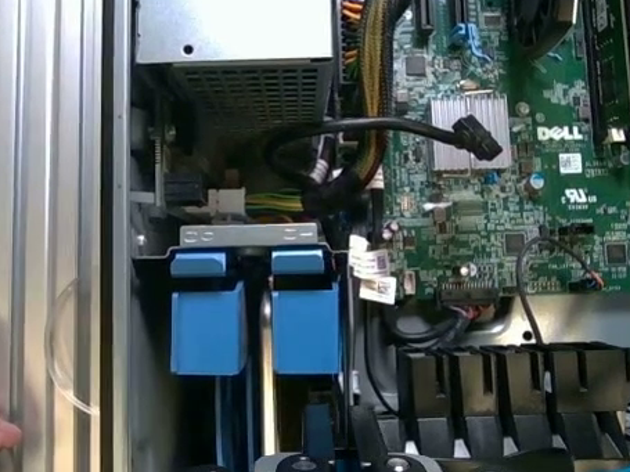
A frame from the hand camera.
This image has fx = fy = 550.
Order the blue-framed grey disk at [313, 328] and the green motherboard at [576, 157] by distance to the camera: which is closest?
The blue-framed grey disk is the nearer one.

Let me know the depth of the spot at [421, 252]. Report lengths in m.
The spot at [421, 252] sits about 0.318 m away.

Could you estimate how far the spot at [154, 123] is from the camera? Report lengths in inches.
It's 7.5 in away.

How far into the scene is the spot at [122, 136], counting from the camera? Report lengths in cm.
About 16.3 cm.

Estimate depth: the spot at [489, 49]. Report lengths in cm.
Maybe 32.7 cm.

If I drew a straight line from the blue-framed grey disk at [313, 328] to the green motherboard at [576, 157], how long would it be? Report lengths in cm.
They're about 22.7 cm apart.

